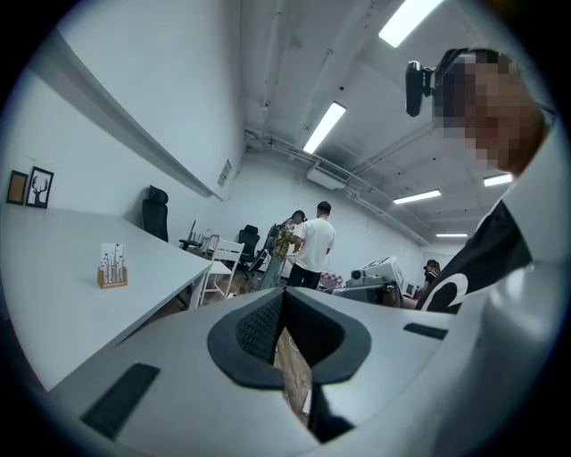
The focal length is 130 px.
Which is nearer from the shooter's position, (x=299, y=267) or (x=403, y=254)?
(x=299, y=267)

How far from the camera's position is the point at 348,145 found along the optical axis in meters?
2.45

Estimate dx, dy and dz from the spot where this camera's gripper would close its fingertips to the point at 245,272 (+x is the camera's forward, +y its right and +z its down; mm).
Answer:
(2689, -839, 973)

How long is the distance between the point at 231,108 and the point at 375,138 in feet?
8.41

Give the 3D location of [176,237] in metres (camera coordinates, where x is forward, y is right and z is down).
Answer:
(1.765, -1.671, 0.188)

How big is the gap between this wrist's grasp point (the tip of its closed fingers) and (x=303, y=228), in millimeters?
1520

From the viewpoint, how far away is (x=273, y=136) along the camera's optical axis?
2.48 meters

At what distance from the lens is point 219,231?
3.13m

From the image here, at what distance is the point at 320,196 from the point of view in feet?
12.01

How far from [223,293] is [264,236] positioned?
1867 millimetres

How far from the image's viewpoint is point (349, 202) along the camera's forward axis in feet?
12.56

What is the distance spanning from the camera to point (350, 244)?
379.9cm

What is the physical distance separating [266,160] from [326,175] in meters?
1.66

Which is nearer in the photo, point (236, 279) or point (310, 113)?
point (310, 113)

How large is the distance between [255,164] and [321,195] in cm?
199.9

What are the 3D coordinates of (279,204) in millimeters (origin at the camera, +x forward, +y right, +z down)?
(3451, -107, -545)

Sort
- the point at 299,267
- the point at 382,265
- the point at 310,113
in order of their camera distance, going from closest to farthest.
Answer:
the point at 382,265
the point at 299,267
the point at 310,113

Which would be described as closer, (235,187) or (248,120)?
(248,120)

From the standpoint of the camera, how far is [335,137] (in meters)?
2.34

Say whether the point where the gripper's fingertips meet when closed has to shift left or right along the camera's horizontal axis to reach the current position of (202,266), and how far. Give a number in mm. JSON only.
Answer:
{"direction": "left", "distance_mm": 513}

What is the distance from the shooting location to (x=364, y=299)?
0.15 meters

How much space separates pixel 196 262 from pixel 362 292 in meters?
0.91

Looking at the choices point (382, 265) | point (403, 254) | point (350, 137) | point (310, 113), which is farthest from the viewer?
point (403, 254)

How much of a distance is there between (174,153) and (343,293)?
1.67 metres

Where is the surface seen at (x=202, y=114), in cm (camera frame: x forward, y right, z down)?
(113.9, -92.5, -127.5)

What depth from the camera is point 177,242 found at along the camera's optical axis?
185.4 centimetres

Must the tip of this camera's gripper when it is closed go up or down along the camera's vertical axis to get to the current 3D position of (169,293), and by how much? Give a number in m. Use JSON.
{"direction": "down", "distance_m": 0.198}
